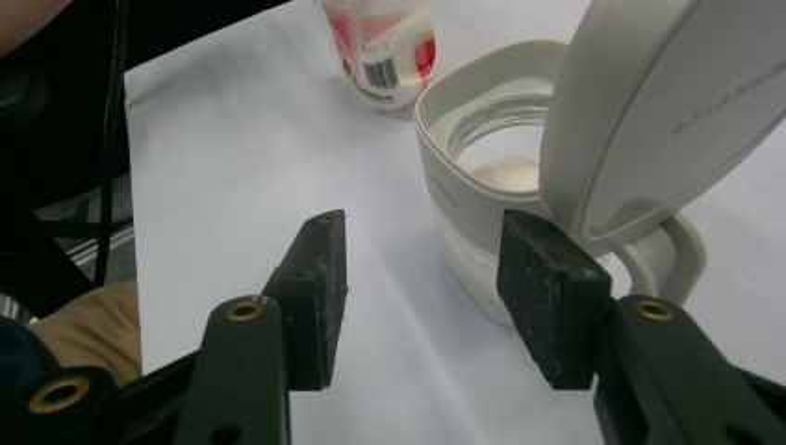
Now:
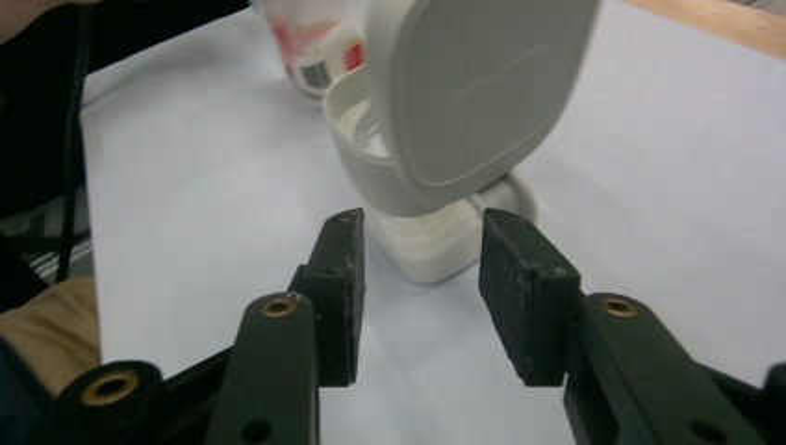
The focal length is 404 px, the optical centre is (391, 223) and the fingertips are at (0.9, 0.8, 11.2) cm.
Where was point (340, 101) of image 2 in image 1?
[434, 104]
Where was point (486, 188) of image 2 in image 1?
[641, 236]
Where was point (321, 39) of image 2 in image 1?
[391, 33]
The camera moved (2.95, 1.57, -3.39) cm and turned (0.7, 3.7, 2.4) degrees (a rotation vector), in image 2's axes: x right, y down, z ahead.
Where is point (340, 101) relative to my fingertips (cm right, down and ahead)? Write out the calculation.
In image 1: (434, 104)
Lens distortion: small
Without the rotation = (434, 104) rotated by (-0.7, -3.7, -2.4) degrees = (403, 109)
Parallax in x = 403 - 340 = 63 px
Pixels from centre = 403 - 391 = 12 px
Depth = (focal length · move right - pixels from centre · move ahead) / parallax = (404 · 2.95 - 12 · (-3.39)) / 63 = (1191.8 - (-40.68)) / 63 = 1232.48 / 63 = 19.6 cm
Right of the camera = (x - centre x) · depth / focal length = (340 - 391) · 19.6 / 404 = -2.5 cm
Down from the camera = (y - centre y) · depth / focal length = (101 - 223) · 19.6 / 404 = -5.9 cm
From the fingertips = (right, down, depth) - fingertips = (-2.5, -5.9, 19.6) - (0.9, 0.8, 11.2) = (-3.4, -6.7, 8.4) cm
Is that point where the fingertips would close? no
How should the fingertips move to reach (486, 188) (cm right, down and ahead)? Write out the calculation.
In image 1: (641, 236)
Lens distortion: small
Without the rotation = (641, 236) rotated by (-0.7, -3.7, -2.4) degrees = (607, 231)
Parallax in x = 607 - 486 = 121 px
Pixels from centre = 607 - 391 = 216 px
Depth = (focal length · move right - pixels from centre · move ahead) / parallax = (404 · 2.95 - 216 · (-3.39)) / 121 = (1191.8 - (-732.24)) / 121 = 1924.04 / 121 = 15.9 cm
Right of the camera = (x - centre x) · depth / focal length = (486 - 391) · 15.9 / 404 = 3.7 cm
Down from the camera = (y - centre y) · depth / focal length = (188 - 223) · 15.9 / 404 = -1.4 cm
From the fingertips = (right, down, depth) - fingertips = (3.7, -1.4, 15.9) - (0.9, 0.8, 11.2) = (2.8, -2.2, 4.7) cm
Is that point where the fingertips would close? no
